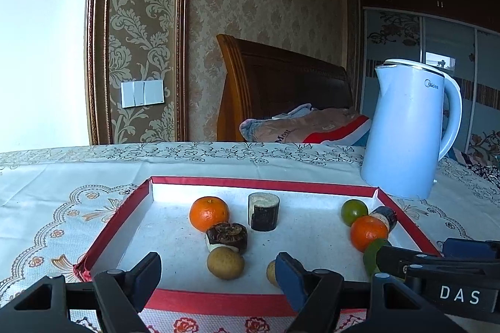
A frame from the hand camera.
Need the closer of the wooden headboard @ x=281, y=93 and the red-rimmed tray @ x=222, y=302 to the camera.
The red-rimmed tray.

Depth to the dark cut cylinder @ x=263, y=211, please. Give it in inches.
11 in.

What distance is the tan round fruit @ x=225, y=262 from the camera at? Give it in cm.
22 cm.

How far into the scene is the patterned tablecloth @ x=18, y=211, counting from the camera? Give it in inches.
13 in.

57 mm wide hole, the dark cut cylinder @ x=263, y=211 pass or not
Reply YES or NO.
YES.

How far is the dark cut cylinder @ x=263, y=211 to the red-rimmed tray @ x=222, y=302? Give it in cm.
13 cm.

